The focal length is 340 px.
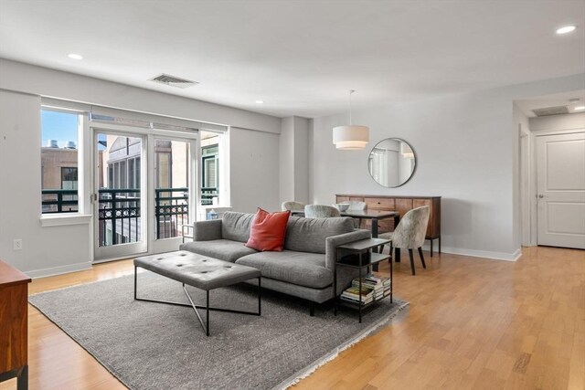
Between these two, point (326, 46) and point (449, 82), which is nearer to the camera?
point (326, 46)

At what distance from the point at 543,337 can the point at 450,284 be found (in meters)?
1.27

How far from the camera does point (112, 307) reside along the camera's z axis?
2.99 metres

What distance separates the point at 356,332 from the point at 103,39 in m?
3.42

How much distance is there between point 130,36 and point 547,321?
14.1 feet

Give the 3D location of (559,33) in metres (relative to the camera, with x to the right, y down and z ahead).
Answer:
(2.44, -1.48, 3.12)

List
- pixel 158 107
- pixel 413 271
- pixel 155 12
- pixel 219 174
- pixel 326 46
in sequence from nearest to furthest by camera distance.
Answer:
pixel 155 12 → pixel 326 46 → pixel 413 271 → pixel 158 107 → pixel 219 174

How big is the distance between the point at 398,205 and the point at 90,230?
174 inches

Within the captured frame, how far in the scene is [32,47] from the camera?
342 cm

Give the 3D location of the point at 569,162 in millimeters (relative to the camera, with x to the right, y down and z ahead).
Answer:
(4695, -559, 5793)

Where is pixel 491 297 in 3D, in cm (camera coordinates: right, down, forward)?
(191, 98, 328)

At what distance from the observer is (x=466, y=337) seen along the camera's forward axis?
242 cm

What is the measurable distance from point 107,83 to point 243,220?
2.63 metres

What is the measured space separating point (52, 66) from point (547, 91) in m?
6.19

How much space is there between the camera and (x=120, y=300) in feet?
10.4

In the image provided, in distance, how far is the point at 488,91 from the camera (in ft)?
16.3

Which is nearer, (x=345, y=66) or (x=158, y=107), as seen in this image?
(x=345, y=66)

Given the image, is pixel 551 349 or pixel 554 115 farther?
pixel 554 115

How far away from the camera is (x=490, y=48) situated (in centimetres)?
347

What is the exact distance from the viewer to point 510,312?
2.88 m

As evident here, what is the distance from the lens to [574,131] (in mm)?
5707

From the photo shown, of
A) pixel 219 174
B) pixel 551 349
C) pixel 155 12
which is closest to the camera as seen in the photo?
pixel 551 349

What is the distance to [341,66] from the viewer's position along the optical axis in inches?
157
